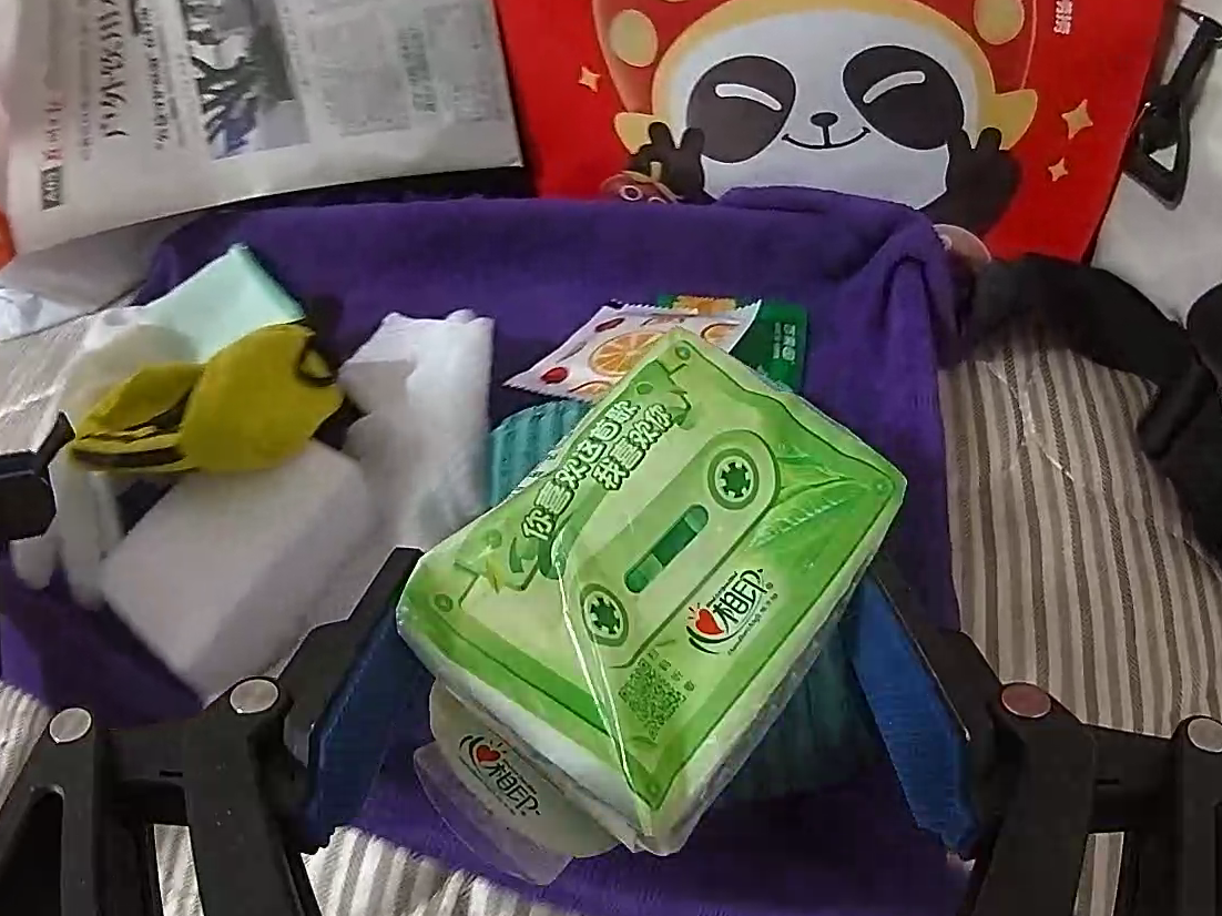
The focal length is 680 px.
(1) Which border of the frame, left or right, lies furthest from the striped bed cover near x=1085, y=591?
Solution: left
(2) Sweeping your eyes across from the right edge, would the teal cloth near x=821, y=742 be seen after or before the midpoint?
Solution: before
